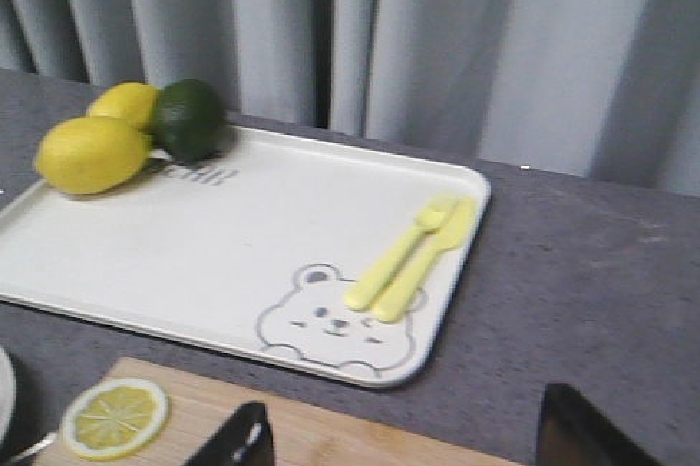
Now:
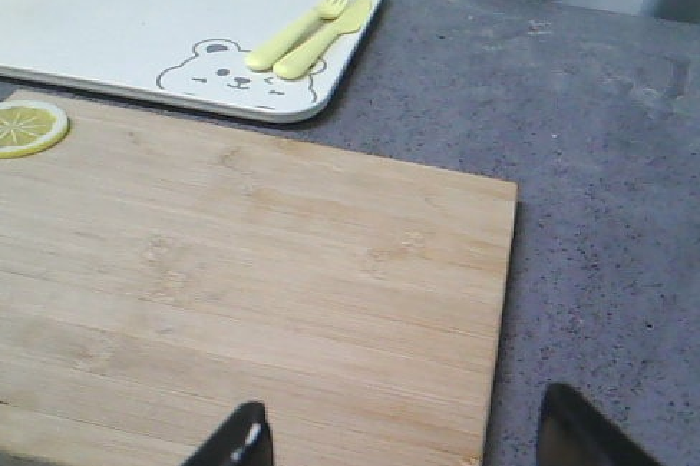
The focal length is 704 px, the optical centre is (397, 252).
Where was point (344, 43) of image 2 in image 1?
[446, 265]
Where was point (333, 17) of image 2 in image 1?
[435, 229]
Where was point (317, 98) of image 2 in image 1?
[415, 348]
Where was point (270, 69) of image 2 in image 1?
[368, 308]
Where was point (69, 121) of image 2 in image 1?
[168, 404]
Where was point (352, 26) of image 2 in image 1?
[454, 240]
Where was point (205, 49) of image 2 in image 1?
[306, 279]
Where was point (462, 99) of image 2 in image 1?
[566, 344]
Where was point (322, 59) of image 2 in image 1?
[421, 289]
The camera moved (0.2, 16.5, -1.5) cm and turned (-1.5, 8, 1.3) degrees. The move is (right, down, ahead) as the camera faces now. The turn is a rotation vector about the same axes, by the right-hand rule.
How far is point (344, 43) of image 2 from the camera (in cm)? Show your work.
In image 1: (446, 265)
Lens distortion: small
Corrected for the turn = (446, 265) rotated by (1.5, -8, -1.3) degrees = (348, 247)
Disparity in y = 247 - 43 = 204 px
Pixels from centre = 247 - 252 = -5 px
Depth = (focal length * move down - pixels from centre * move ahead) / disparity = (704 * 16.5 - (-5) * (-1.5)) / 204 = (11616 - 7.5) / 204 = 11608.5 / 204 = 56.9 cm
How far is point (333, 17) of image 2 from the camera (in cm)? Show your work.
In image 1: (435, 229)
Lens distortion: small
Corrected for the turn = (435, 229) rotated by (1.5, -8, -1.3) degrees = (336, 211)
Disparity in y = 211 - 17 = 194 px
Pixels from centre = 211 - 252 = -41 px
Depth = (focal length * move down - pixels from centre * move ahead) / disparity = (704 * 16.5 - (-41) * (-1.5)) / 194 = (11616 - 61.5) / 194 = 11554.5 / 194 = 59.6 cm
